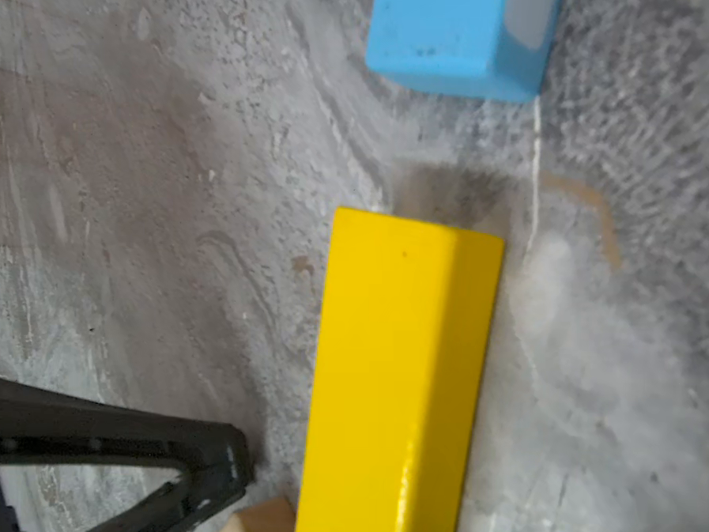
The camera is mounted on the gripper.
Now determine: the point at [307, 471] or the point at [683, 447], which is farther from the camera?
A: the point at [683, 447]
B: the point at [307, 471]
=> B
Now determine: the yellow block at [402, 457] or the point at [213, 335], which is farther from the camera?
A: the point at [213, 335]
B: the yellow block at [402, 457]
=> A
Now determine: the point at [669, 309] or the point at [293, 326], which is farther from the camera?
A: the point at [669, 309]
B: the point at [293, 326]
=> B
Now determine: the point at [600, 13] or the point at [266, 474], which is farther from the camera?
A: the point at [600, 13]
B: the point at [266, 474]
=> B
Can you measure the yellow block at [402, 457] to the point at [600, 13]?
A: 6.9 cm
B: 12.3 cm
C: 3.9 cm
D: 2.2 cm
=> A
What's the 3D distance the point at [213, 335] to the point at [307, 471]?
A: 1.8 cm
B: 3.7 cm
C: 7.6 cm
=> C
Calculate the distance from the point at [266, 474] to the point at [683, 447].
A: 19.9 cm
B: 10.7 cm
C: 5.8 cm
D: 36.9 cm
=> B
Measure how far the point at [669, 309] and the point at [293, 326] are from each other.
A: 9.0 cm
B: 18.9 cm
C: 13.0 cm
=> A
